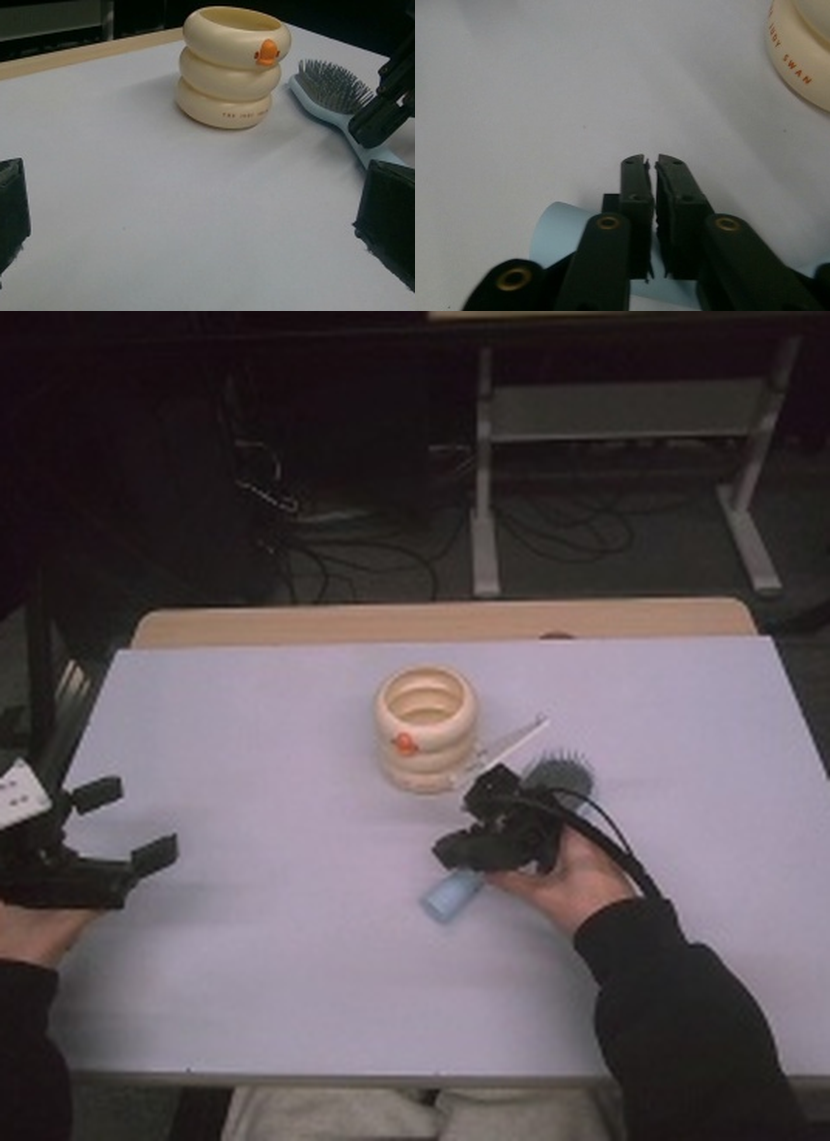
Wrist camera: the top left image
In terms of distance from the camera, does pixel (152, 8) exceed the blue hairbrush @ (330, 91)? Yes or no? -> yes
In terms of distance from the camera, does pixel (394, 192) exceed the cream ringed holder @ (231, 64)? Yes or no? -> no
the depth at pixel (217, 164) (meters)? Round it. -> Depth: 0.30 m.
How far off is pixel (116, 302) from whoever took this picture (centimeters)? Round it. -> Close to 18 cm.
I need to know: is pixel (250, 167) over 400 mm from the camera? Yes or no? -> no
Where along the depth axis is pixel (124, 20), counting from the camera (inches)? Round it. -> That's 85 in.
